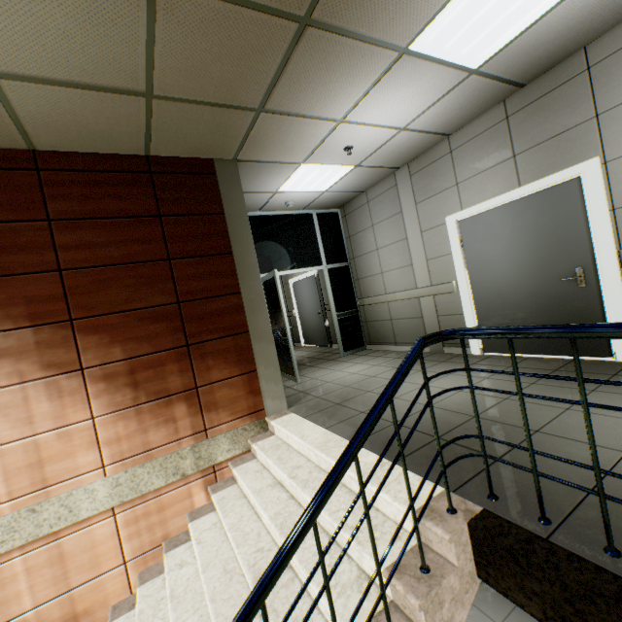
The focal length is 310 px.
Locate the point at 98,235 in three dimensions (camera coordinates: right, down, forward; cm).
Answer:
(-222, -79, 324)

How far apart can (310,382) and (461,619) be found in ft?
12.3

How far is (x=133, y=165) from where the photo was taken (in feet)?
11.3

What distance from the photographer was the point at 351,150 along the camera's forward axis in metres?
4.37

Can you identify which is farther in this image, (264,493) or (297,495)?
(264,493)

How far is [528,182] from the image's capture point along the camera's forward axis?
384cm

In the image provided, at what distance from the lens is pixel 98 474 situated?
309 centimetres

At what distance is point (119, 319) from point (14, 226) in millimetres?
1223

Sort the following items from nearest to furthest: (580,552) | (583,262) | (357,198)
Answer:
(580,552) → (583,262) → (357,198)

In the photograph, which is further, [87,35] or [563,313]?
[563,313]

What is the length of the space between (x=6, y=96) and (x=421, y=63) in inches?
137

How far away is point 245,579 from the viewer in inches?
94.6

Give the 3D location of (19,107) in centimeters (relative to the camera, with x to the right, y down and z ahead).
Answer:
(-233, -163, 249)

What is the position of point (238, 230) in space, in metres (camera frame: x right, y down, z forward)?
(-0.91, -1.01, 3.93)

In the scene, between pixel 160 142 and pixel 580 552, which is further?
pixel 160 142

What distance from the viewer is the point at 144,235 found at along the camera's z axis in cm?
345

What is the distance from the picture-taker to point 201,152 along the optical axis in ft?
12.0

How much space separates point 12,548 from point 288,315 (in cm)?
830

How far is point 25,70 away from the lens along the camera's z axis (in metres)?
2.18

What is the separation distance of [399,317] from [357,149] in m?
3.18

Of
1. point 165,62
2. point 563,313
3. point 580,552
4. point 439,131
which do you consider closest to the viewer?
point 580,552

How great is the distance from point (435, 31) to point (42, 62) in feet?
9.80

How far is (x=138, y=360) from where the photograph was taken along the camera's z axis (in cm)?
333
